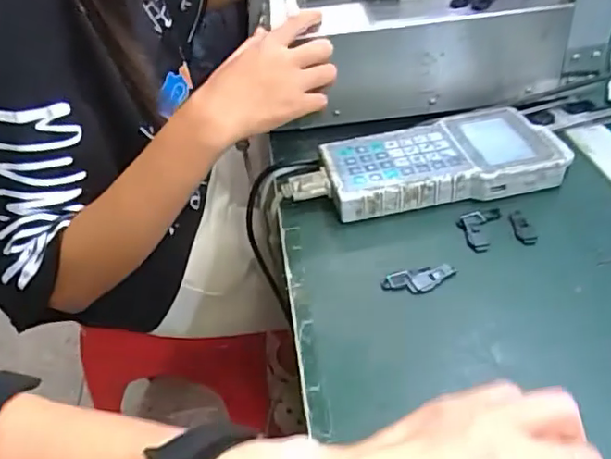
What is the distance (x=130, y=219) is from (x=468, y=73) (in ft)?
1.182

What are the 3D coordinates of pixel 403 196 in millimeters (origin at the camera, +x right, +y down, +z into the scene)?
(84, -28, 502)

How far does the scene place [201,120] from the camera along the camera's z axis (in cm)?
50.0

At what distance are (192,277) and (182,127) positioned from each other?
0.960 feet

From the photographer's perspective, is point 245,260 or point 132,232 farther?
point 245,260

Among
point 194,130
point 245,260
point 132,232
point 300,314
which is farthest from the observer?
point 245,260

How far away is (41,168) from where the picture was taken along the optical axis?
0.540 m

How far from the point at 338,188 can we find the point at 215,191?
371mm

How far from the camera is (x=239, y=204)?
828 mm

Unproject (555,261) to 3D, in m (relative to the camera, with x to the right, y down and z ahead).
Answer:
(0.193, 0.025, 0.452)

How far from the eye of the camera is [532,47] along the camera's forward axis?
571 mm

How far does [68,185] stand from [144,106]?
0.140 metres

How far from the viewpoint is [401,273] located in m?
0.455

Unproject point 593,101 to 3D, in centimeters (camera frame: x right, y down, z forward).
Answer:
(30.7, -13.7, 62.3)

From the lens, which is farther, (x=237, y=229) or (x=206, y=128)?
(x=237, y=229)

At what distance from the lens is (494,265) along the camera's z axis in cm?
45.2

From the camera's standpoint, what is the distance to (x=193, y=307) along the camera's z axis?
2.481 feet

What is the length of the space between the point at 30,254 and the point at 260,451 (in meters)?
0.375

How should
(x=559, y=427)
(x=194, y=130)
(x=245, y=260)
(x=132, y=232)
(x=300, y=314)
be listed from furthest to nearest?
(x=245, y=260) > (x=132, y=232) > (x=194, y=130) > (x=300, y=314) > (x=559, y=427)

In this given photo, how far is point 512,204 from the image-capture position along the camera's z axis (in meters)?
0.511

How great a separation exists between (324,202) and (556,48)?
10.92 inches

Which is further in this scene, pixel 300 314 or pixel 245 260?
pixel 245 260

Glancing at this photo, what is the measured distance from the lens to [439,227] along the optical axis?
501 mm
